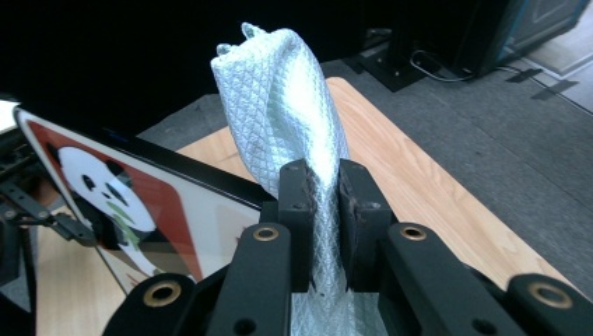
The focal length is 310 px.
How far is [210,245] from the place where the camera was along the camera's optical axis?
0.16 m

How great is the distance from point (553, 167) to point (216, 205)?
140.4 centimetres

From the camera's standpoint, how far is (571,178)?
1.09 metres

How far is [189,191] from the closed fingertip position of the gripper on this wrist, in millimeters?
68

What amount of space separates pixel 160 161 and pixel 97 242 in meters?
0.18

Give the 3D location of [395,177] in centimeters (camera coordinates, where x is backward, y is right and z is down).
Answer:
(-45.7, 15.0, 1.4)

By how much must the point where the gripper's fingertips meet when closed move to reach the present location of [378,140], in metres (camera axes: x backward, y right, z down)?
(-0.389, 0.127, -0.051)

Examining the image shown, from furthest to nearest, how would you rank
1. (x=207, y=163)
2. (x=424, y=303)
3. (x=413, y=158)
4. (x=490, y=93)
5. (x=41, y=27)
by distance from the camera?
(x=490, y=93), (x=41, y=27), (x=207, y=163), (x=413, y=158), (x=424, y=303)

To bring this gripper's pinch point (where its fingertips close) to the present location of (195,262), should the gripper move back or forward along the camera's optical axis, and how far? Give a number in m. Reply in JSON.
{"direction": "forward", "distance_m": 0.072}

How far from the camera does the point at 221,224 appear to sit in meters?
0.14

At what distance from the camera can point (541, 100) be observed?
4.300ft

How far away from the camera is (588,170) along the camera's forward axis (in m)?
1.10

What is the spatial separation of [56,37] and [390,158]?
3.612 ft

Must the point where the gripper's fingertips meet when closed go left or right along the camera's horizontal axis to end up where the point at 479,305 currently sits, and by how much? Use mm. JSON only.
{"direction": "right", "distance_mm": 22}

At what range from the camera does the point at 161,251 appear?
8.00 inches

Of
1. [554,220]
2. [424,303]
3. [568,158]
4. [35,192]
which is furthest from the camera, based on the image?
[568,158]

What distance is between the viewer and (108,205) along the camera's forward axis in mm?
212

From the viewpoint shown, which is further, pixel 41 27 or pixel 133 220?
pixel 41 27

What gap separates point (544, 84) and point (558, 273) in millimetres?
1382

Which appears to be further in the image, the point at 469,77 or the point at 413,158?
the point at 469,77

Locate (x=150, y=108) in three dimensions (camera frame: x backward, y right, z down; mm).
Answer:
(-1268, -608, -248)

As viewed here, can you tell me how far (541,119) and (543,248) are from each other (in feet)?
1.91

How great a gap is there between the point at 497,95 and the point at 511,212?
1.932ft

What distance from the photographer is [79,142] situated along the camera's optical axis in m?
0.18

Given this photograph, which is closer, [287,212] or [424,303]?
[424,303]

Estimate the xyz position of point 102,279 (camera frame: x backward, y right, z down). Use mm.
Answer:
(-427, -273, 158)

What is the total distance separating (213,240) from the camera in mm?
158
